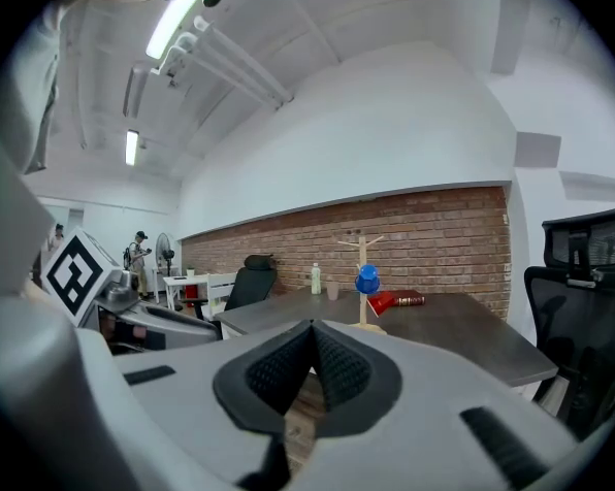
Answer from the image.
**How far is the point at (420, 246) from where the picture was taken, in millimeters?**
881

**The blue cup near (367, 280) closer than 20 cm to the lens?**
no

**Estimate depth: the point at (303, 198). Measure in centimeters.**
124.6

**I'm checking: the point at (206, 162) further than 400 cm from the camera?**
no

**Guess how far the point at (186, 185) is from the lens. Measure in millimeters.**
3398

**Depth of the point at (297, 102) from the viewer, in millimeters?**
1350

